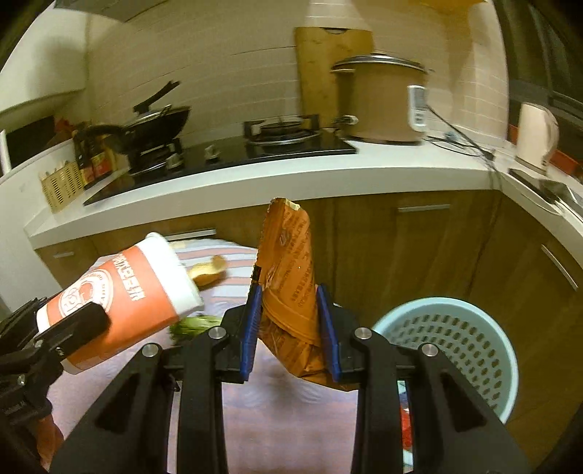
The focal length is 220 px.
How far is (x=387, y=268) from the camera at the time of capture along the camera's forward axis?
511 millimetres

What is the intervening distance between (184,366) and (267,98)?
921 mm

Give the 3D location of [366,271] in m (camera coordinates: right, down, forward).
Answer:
(0.180, 0.080, 0.510)

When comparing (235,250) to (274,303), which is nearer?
(274,303)

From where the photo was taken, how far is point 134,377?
0.162 feet

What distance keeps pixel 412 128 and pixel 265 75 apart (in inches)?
23.50

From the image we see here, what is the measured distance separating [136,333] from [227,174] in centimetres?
32.8

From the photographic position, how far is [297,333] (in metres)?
0.101

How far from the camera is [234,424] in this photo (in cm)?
15.6

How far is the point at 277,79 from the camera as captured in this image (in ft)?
2.360

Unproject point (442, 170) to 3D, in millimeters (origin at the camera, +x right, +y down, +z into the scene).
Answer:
(297, -130, 352)

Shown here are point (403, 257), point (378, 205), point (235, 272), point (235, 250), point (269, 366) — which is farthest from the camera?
point (403, 257)

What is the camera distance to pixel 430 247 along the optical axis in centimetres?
48.2

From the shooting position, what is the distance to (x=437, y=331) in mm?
321

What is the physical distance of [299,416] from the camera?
0.536 feet

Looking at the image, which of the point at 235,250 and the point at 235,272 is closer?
the point at 235,272

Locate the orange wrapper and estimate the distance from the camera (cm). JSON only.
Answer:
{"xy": [292, 284], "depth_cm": 10.7}

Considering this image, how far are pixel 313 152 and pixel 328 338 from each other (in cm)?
39.9
